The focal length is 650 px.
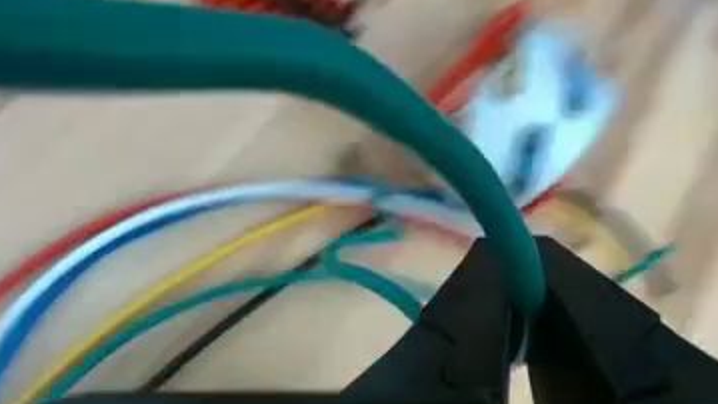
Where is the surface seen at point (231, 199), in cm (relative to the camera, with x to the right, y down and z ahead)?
(-5.3, -0.2, 28.2)

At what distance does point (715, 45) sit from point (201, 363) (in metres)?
0.399

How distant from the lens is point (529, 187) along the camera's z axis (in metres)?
0.256

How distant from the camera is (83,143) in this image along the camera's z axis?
0.890ft

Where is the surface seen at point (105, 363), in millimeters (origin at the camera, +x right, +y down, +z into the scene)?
(-94, 60, 261)

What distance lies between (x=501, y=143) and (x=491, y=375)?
0.650 ft

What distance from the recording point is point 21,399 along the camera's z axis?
0.249m

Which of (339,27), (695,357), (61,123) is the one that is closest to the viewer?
(695,357)

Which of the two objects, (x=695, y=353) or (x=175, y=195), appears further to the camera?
(x=175, y=195)

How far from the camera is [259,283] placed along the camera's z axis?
28.0cm

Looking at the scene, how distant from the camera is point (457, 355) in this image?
0.213 ft

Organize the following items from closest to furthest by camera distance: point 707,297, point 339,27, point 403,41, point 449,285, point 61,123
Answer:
point 449,285
point 61,123
point 339,27
point 403,41
point 707,297

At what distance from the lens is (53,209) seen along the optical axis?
26.4cm

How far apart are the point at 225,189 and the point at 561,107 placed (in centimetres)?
14.3

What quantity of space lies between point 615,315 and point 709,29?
451 mm

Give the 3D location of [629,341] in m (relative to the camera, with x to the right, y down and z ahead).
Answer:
(0.028, 0.014, 0.065)

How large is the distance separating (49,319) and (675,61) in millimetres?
390

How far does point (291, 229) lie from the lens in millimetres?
296

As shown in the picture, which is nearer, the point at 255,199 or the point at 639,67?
the point at 255,199

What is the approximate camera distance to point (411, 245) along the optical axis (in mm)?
316

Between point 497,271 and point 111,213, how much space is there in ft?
0.714

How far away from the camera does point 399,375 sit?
6.2 centimetres
